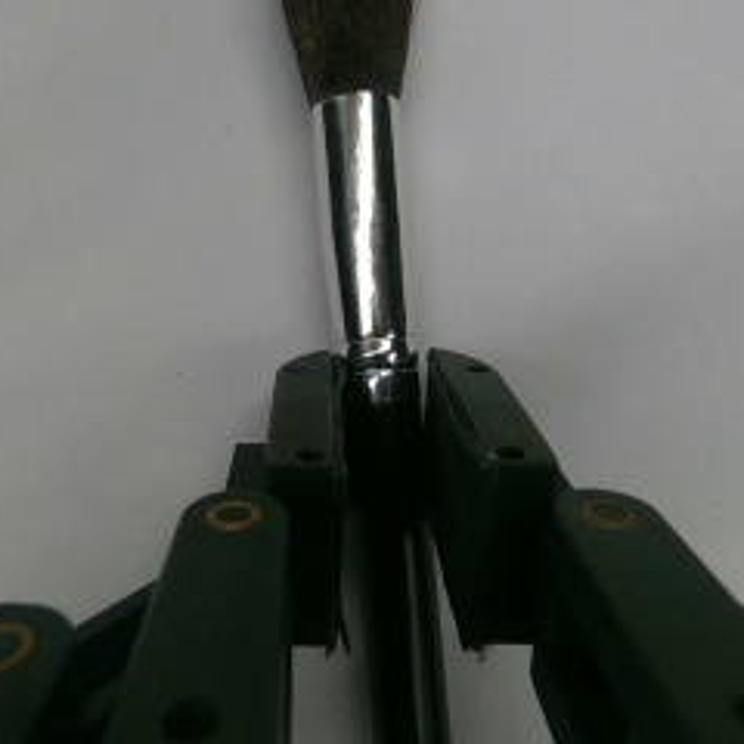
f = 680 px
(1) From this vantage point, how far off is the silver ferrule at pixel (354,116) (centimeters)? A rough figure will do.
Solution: 9cm
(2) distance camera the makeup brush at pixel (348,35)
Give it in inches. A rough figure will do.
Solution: 4in
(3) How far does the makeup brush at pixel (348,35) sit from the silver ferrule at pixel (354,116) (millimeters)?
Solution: 12mm
